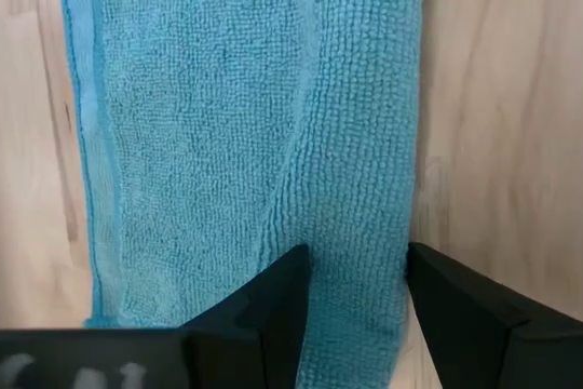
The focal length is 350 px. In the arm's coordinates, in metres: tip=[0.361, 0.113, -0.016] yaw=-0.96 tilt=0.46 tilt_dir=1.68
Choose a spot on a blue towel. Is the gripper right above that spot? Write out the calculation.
Blue towel: pixel (246, 96)
Where the gripper would land: (357, 259)
Gap right in the picture: about -0.036 m
Gap up in the picture: about 0.051 m
Picture right, in the arm's axes = (cos(yaw), sin(yaw)) = (cos(-0.96), sin(-0.96)) = (0.574, -0.819)
Picture up, in the arm's axes = (-sin(yaw), cos(yaw)) = (0.819, 0.574)
Move = gap right * picture right + gap up * picture up = -0.036 * (0.574, -0.819) + 0.051 * (0.819, 0.574) = (0.021, 0.059) m
New position = tip + move = (0.361, 0.113) + (0.021, 0.059) = (0.382, 0.172) m
Distance to move = sqrt(0.021^2 + 0.059^2) = 0.063 m
Lined up (within 0.02 m)? 0.063 >= 0.02, so no
